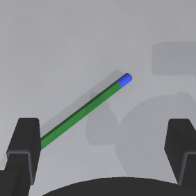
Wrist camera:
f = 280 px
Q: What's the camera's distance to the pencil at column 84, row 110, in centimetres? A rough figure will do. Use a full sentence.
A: Relative to the camera, the pencil at column 84, row 110 sits at a depth of 26 cm.
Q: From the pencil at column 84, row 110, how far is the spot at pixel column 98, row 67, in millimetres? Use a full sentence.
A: The distance from the pencil at column 84, row 110 to the spot at pixel column 98, row 67 is 45 mm.
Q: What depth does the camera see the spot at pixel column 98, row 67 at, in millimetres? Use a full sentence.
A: The spot at pixel column 98, row 67 is at a depth of 271 mm.
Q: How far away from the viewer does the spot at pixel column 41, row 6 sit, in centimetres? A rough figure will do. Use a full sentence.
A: The spot at pixel column 41, row 6 lies at roughly 26 cm from the camera.
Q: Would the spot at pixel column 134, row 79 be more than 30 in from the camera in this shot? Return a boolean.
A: false
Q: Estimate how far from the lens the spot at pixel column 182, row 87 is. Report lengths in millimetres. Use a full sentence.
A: The camera sees the spot at pixel column 182, row 87 at a depth of 286 mm.
